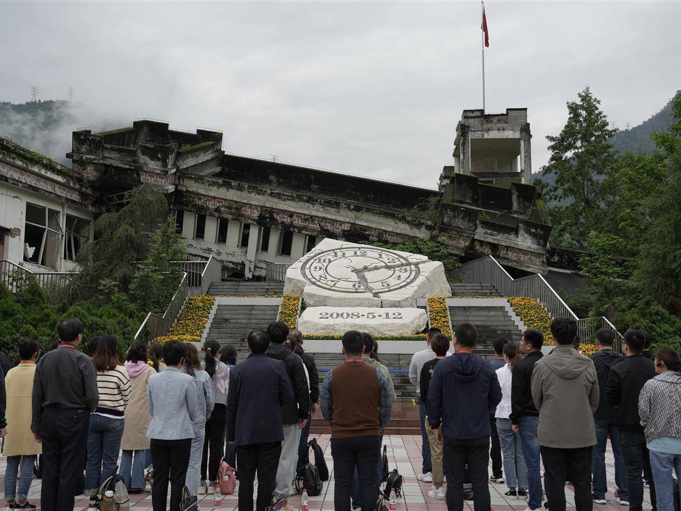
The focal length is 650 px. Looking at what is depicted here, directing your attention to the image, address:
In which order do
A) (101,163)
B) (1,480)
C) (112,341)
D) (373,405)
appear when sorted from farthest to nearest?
(101,163)
(1,480)
(112,341)
(373,405)

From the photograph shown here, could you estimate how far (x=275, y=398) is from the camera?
17.7 feet

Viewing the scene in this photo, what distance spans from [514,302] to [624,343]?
37.1 ft

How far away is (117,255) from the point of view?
17.8 metres

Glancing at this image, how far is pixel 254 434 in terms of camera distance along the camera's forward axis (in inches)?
207

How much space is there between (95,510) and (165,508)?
108 cm

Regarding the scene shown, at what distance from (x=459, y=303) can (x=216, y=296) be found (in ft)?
22.3

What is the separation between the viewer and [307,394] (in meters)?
5.71

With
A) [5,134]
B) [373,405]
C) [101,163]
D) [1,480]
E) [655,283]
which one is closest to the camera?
[373,405]

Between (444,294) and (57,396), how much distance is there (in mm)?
13856

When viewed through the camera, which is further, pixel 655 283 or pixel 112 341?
pixel 655 283

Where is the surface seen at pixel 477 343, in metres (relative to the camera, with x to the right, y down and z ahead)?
(3.26, 2.11, 15.66)

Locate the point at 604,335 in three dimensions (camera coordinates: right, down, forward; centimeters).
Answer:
(258, 79, 645)

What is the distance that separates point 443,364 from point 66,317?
1057 cm

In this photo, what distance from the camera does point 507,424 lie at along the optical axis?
22.2ft

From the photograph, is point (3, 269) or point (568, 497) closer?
point (568, 497)

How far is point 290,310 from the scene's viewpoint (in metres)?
16.9

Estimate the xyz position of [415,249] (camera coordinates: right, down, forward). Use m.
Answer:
(2.53, -0.21, 22.24)

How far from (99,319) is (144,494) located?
7816 mm

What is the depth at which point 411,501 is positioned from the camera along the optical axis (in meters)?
6.43

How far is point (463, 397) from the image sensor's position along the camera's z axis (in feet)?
17.4

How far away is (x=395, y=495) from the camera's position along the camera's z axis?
21.1 feet

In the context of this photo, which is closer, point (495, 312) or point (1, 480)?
point (1, 480)
